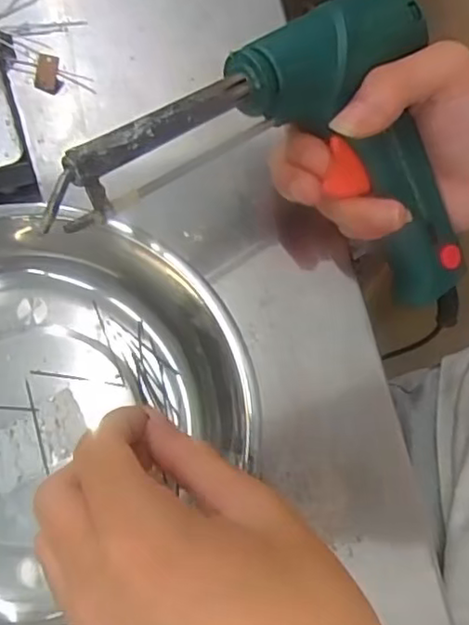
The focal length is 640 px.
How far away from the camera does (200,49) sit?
0.36m

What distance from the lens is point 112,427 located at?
0.22 m

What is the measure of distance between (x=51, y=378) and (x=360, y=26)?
0.21 metres

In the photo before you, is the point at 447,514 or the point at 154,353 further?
the point at 447,514

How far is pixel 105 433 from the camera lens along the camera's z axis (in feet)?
0.71

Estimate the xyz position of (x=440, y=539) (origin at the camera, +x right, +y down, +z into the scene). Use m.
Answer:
(0.116, 0.129, 0.375)

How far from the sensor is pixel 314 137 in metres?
0.29

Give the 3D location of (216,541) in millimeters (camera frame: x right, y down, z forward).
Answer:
(-5, 64, 179)

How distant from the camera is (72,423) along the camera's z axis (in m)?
0.29

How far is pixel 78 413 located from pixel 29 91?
0.592ft

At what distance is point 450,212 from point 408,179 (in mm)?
39

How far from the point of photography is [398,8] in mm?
285

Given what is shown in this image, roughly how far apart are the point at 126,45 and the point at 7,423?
216 millimetres

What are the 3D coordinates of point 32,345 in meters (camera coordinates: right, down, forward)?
(-0.096, 0.016, 0.294)

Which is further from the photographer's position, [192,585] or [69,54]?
[69,54]

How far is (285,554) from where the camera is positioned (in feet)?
0.60

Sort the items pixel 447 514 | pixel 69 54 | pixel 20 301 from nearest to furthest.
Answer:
1. pixel 20 301
2. pixel 69 54
3. pixel 447 514

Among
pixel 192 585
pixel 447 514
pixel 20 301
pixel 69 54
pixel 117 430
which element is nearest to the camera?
pixel 192 585

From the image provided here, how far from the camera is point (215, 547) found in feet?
0.58

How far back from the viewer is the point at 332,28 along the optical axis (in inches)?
10.79

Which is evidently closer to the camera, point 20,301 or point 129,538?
point 129,538

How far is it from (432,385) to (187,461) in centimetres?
27.8

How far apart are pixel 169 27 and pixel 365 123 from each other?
0.515 ft
